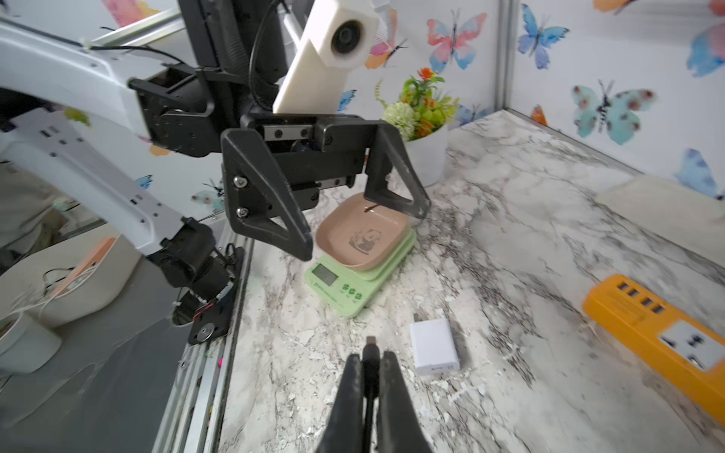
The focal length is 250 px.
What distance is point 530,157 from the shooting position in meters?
0.517

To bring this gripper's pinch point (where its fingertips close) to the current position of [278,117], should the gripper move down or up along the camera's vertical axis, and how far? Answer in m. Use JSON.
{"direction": "up", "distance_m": 0.115}

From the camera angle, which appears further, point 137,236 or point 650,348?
point 137,236

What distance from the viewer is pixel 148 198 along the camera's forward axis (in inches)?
14.45

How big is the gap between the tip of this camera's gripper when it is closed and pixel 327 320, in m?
0.318

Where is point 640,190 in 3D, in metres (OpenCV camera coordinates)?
(0.420, -0.049, 0.383)

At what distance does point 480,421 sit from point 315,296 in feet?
0.904

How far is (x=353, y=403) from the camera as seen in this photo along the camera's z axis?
0.230 ft

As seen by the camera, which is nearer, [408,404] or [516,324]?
[408,404]

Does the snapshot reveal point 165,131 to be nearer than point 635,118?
Yes

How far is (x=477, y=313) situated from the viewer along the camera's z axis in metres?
0.338

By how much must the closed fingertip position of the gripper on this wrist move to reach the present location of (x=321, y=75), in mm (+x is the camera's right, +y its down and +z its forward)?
(-27, -137, 62)

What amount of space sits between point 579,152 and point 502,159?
0.131 meters

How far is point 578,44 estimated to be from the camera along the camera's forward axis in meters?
0.472

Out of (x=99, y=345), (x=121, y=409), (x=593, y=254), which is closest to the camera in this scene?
(x=593, y=254)

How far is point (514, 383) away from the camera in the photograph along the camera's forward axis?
277 millimetres

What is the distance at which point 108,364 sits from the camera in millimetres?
459

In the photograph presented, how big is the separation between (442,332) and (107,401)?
0.540 metres

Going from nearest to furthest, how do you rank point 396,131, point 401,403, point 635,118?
point 401,403
point 396,131
point 635,118

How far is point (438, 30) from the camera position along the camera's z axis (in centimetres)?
59.8

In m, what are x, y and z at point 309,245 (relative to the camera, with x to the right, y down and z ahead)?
(-0.025, 0.009, 0.116)

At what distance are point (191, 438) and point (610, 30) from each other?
0.849m

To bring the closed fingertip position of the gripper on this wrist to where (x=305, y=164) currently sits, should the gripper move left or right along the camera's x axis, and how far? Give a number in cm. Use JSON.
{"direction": "left", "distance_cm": 4.2}

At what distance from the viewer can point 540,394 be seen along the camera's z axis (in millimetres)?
264

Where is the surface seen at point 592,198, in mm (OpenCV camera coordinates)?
(366, -39, 407)

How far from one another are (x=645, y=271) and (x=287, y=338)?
0.487m

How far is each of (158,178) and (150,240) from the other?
37.9 centimetres
